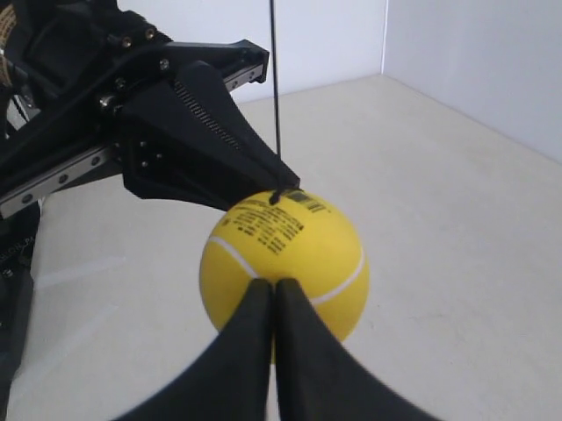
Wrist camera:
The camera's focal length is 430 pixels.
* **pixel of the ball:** (285, 254)
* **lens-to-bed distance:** Not in frame.
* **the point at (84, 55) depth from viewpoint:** 18.6 centimetres.
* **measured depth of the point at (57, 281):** 47.5 centimetres.
